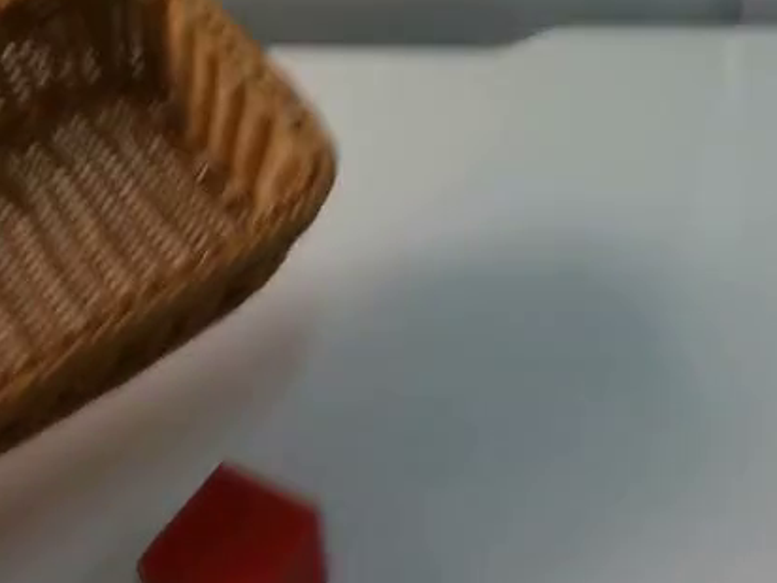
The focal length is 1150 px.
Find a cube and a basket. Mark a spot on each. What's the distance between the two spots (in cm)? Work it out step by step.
Cube: pixel (234, 548), depth: about 44.0 cm
Basket: pixel (91, 182), depth: about 54.6 cm
Difference across the image: about 16.9 cm
Depth difference = 54.6 - 44.0 = 10.6 cm
Distance = sqrt(difference across the image^2 + depth difference^2) = sqrt(16.9^2 + 10.6^2) = 19.9 cm
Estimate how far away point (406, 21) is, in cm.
85.2
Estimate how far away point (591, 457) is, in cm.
53.8
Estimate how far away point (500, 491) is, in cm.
52.4
